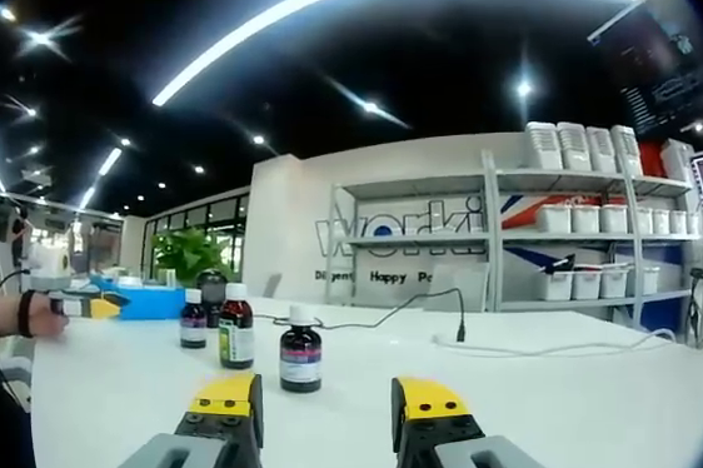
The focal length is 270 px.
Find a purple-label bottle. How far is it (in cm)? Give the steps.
Pixel: (302, 357)
Endpoints: (279, 349), (322, 349)
Span in the image = 322 - 279 = 43 px
True span ~ 4.6 cm
Distance = focal length * true span / span in the image = 270 * 4.6 / 43 = 28.9 cm
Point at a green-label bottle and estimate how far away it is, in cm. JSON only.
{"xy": [235, 327], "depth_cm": 32.0}
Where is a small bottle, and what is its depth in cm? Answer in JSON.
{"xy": [193, 319], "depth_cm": 37.9}
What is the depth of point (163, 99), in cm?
198.2
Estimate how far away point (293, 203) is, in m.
3.550
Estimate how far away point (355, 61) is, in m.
1.995
